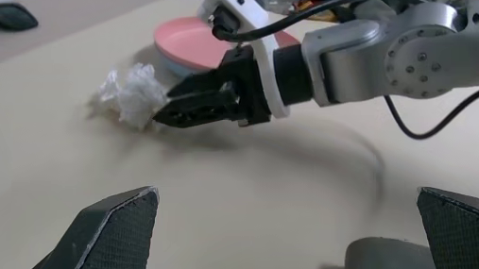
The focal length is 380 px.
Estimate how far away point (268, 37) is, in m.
0.287
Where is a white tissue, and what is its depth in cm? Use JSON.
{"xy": [136, 99], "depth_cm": 34.6}
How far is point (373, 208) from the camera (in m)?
0.291
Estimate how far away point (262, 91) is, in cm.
29.9
